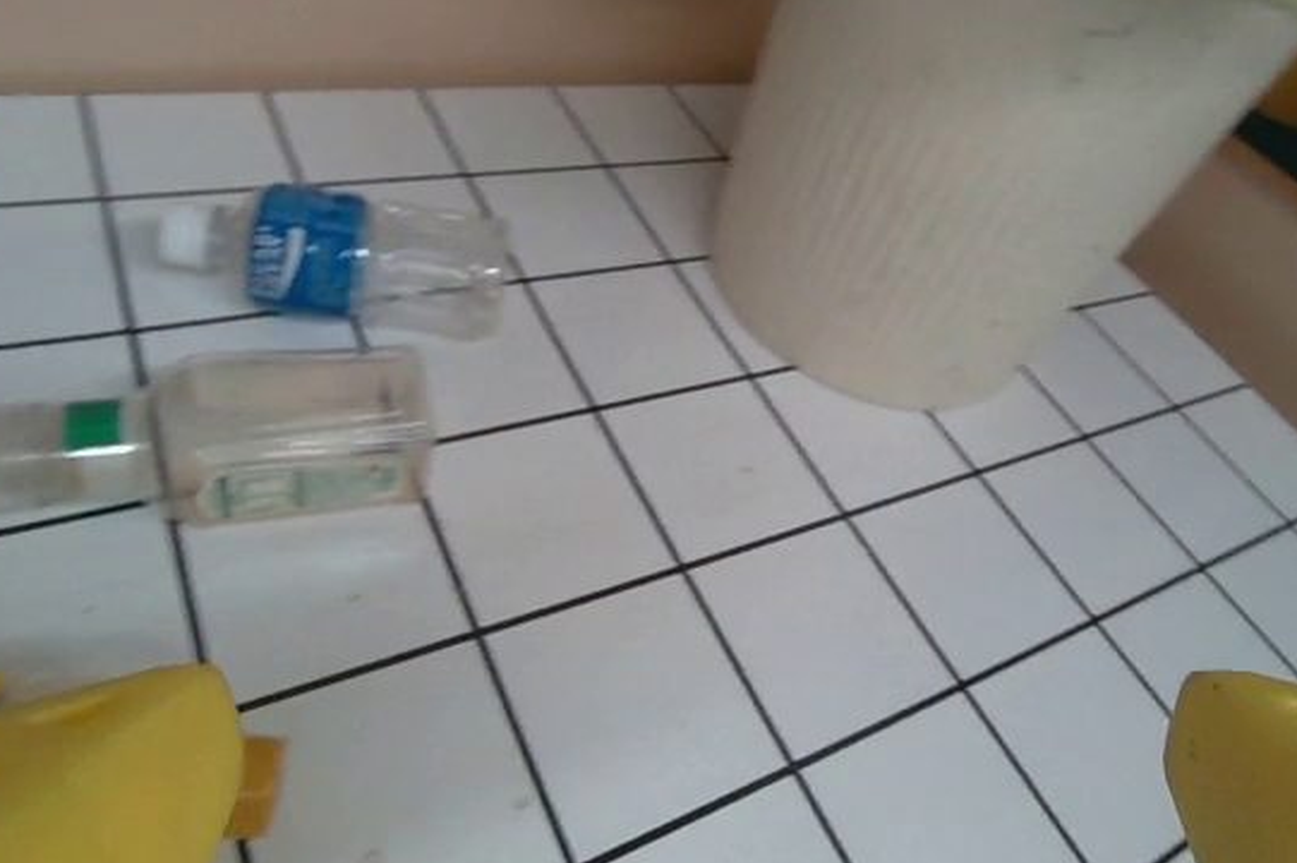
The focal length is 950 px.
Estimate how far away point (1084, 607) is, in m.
0.49
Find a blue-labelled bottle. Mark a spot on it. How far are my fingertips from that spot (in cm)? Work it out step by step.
Where the fingertips would meet: at (704, 715), depth ~ 9.4 cm
Blue-labelled bottle: at (308, 250), depth ~ 43.7 cm
Forward = object depth - fingertip depth = 43.7 - 9.4 = 34.3 cm
Right of the fingertips ~ -17.8 cm
Down from the fingertips ~ -8.9 cm
Straight-line distance = sqrt(forward**2 + right**2 + down**2) = sqrt(34.3**2 + (-17.8)**2 + (-8.9)**2) = 39.7 cm
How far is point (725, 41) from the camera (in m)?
0.77
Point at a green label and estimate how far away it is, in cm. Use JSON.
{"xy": [97, 423], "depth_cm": 34.9}
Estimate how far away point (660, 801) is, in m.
0.36
